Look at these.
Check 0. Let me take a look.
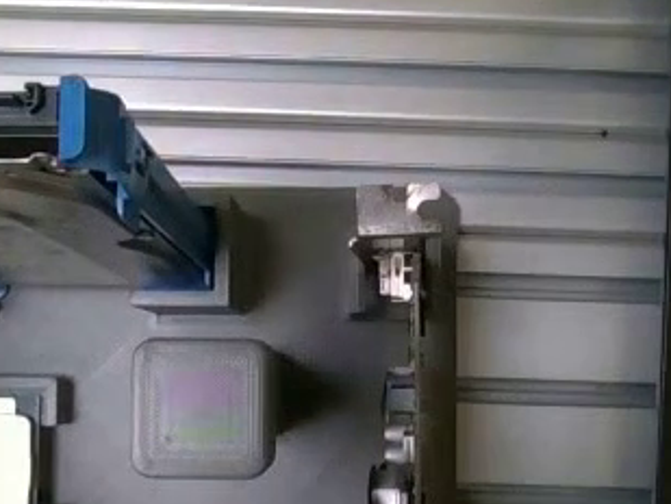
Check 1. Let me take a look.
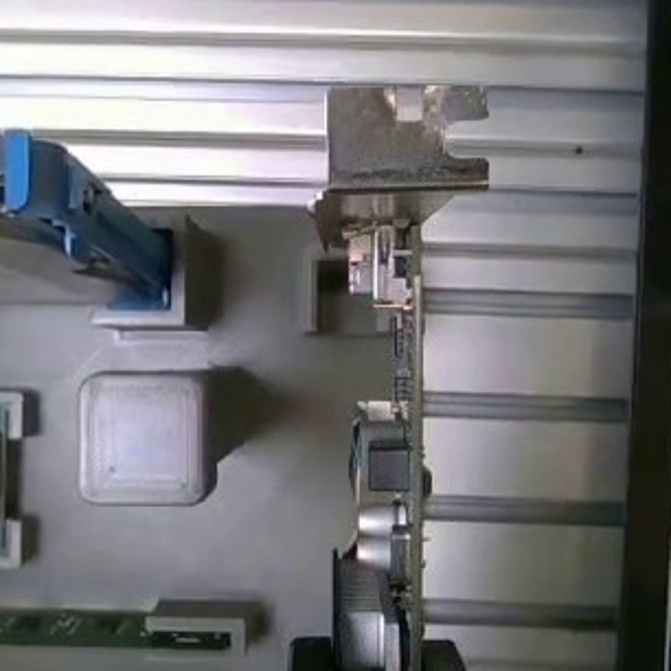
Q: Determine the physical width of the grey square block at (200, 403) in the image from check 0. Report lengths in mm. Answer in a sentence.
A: The real-world width of the grey square block at (200, 403) in the image from check 0 is close to 29 millimetres.
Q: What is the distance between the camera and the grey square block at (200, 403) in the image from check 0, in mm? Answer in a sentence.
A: The depth of the grey square block at (200, 403) in the image from check 0 is 174 millimetres.
